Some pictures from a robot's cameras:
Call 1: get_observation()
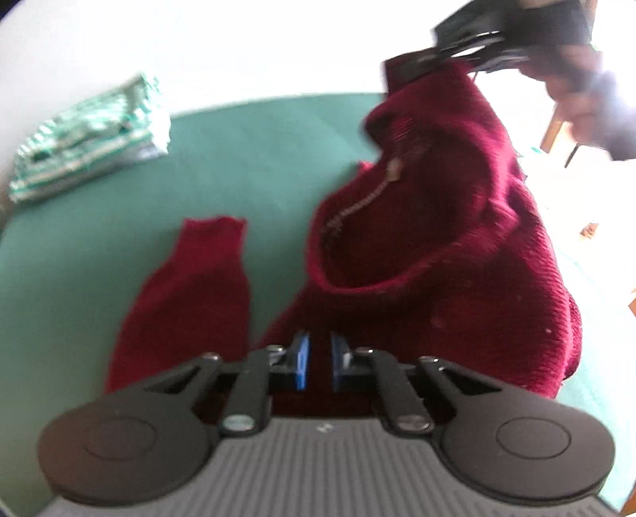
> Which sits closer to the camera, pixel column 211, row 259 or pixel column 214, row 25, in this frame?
pixel column 211, row 259
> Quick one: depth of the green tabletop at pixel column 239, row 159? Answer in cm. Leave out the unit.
33.0
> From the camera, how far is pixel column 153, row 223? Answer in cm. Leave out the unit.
24.8
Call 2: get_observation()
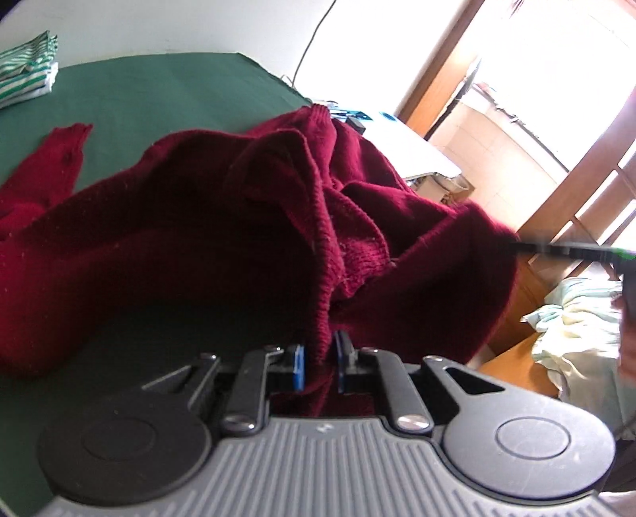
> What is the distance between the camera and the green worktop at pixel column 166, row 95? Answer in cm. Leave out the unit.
34.8
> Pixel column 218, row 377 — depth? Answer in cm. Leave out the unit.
8.4
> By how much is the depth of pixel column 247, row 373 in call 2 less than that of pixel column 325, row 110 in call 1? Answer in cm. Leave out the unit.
37.4
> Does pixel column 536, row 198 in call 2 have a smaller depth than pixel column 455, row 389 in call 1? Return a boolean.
false
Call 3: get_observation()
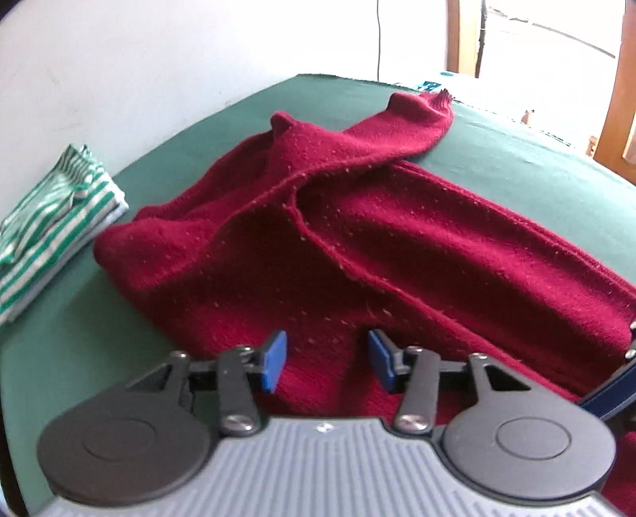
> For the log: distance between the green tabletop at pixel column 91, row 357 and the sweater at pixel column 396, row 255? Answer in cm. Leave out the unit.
24.8
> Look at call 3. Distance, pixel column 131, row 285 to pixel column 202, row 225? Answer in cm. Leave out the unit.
7.6
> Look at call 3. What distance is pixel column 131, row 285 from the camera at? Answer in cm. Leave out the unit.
18.6
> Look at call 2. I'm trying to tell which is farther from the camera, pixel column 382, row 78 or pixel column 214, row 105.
pixel column 382, row 78
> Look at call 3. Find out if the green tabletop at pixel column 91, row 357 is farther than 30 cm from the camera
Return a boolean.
false
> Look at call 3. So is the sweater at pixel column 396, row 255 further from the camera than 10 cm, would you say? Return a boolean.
true
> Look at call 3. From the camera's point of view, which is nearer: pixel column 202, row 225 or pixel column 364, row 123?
pixel column 202, row 225
